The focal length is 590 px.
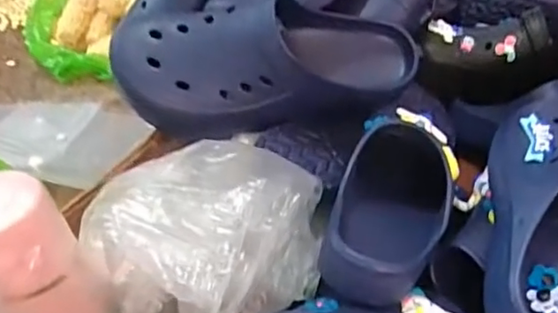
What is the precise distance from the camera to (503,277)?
1.379 feet

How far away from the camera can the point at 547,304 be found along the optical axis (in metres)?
0.41

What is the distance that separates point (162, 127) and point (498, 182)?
333 mm

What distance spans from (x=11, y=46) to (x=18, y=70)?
0.247 feet

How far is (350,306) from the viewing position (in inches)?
17.62

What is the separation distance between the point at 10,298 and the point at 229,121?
281 millimetres

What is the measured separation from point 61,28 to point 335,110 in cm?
46.8

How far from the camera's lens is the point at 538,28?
2.372 feet

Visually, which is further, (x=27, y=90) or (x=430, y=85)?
(x=27, y=90)

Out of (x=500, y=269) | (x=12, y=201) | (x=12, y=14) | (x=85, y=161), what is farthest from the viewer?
(x=12, y=14)

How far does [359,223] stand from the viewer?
0.51 m

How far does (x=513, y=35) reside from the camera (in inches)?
28.53

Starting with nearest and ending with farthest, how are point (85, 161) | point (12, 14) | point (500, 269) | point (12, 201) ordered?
point (12, 201) → point (500, 269) → point (85, 161) → point (12, 14)

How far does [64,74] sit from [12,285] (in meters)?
0.53

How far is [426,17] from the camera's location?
0.74 meters

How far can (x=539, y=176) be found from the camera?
1.476ft

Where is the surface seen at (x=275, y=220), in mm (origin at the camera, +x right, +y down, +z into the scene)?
(-2, 41, 371)

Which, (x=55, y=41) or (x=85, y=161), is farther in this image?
(x=55, y=41)

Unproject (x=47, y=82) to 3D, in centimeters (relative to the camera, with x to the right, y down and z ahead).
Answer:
(-31.2, -9.9, 86.0)

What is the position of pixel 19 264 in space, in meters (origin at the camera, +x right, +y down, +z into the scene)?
(-0.150, 0.064, 0.362)

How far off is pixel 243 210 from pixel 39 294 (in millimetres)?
146

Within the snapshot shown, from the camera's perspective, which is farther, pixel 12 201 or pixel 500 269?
pixel 500 269

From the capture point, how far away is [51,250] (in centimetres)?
38.5
